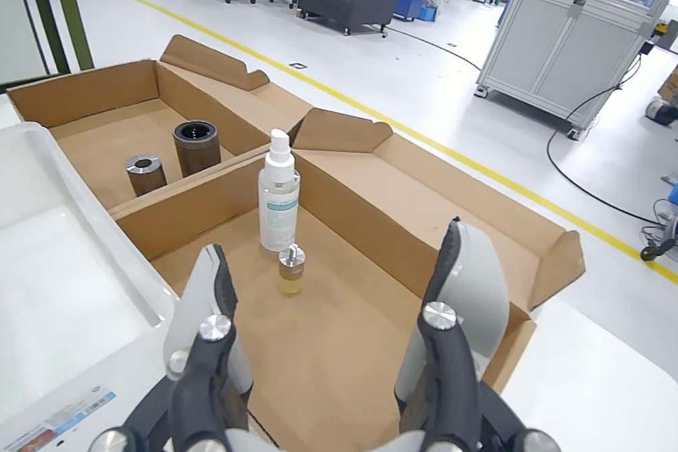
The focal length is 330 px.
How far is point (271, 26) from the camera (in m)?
3.246
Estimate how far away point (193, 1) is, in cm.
351.3
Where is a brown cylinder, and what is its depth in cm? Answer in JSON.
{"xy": [196, 140], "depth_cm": 38.0}
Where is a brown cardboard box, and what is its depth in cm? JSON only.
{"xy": [669, 87], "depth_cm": 361.8}
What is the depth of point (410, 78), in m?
2.800
